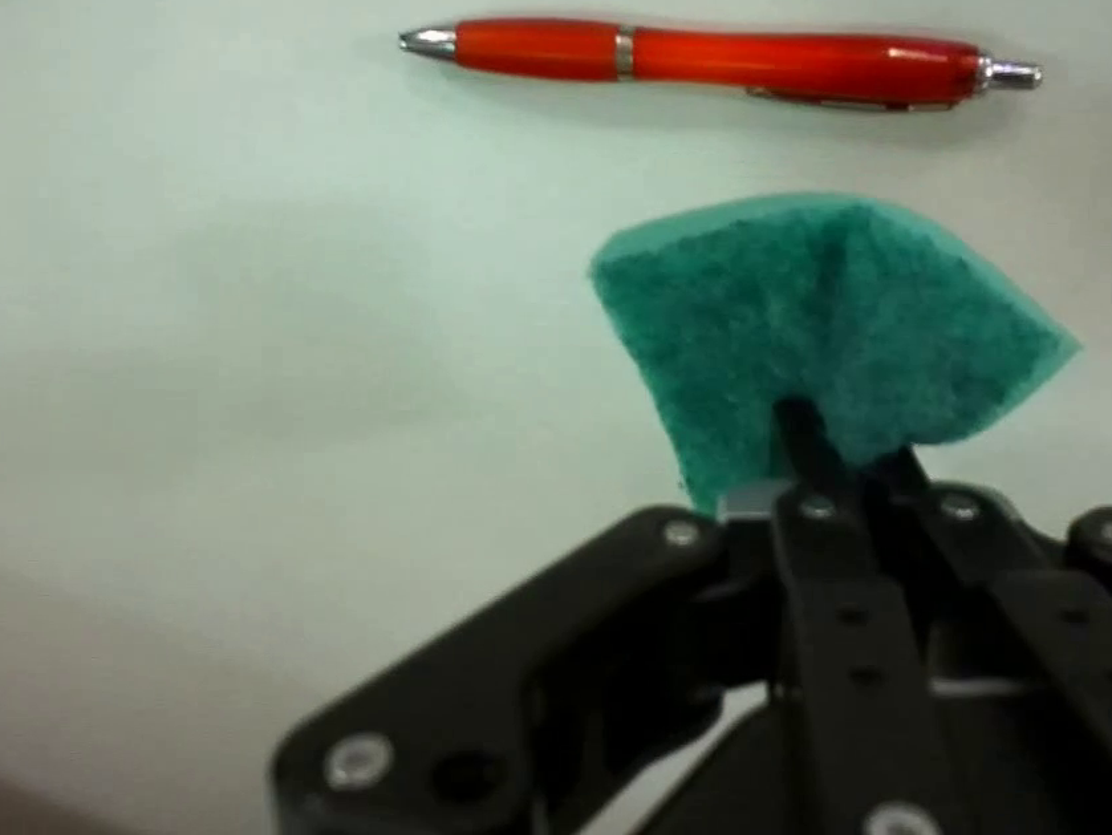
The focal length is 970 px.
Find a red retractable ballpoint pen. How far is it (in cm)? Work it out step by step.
Location: (804, 61)
Edge pixels: (402, 47), (1041, 79)
Apparent span = √((1041 − 402)² + (79 − 47)²) = 640 px
Physical span ≈ 13.7 cm
Distance from the camera = focal length × physical span / apparent span = 970 × 13.7 / 640 = 20.8 cm
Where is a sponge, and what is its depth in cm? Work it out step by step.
Location: (750, 316)
Edge pixels: (641, 377), (1001, 274)
Apparent span = √((1001 − 641)² + (377 − 274)²) = 374 px
Physical span ≈ 5.9 cm
Distance from the camera = focal length × physical span / apparent span = 970 × 5.9 / 374 = 15.3 cm
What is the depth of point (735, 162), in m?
0.22
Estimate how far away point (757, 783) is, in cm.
8.5
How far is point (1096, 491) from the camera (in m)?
0.23
